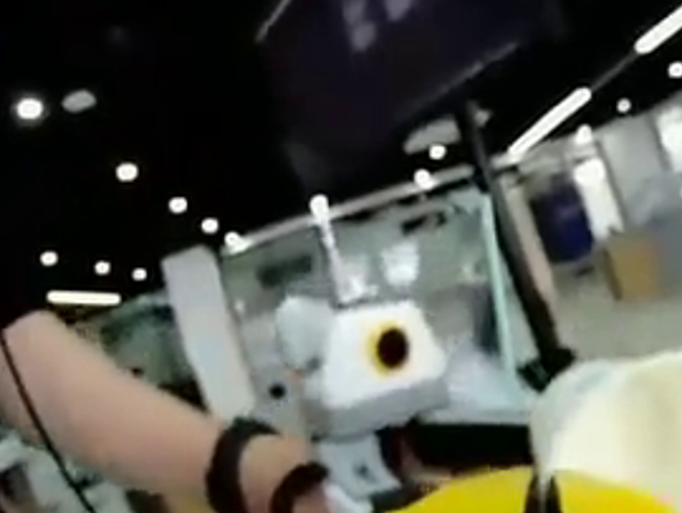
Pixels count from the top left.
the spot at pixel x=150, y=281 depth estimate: 22 ft
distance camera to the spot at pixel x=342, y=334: 1 ft
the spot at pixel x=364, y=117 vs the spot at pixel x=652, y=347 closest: The spot at pixel x=364, y=117
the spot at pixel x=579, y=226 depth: 19 ft
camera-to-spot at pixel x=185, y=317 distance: 21 ft
